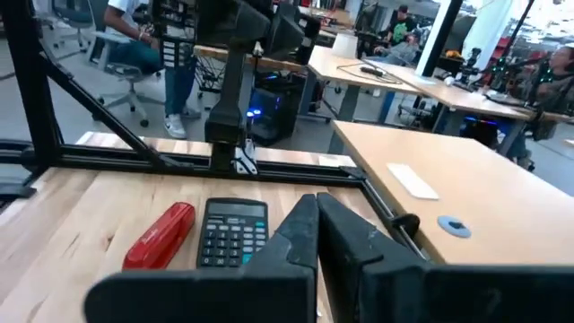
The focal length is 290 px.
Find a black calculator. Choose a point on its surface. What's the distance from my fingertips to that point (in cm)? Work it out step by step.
Where the fingertips would meet: pixel (315, 211), depth: about 10.9 cm
Black calculator: pixel (234, 237), depth: about 50.6 cm
Forward = object depth - fingertip depth = 50.6 - 10.9 = 39.7 cm
Right of the fingertips: about -10.1 cm
Down from the fingertips: about 11.2 cm
Total distance = sqrt(forward^2 + right^2 + down^2) = sqrt(39.7^2 + (-10.1)^2 + 11.2^2) = 42.5 cm
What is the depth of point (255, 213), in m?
0.56
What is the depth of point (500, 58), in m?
3.33
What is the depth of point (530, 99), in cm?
284.5
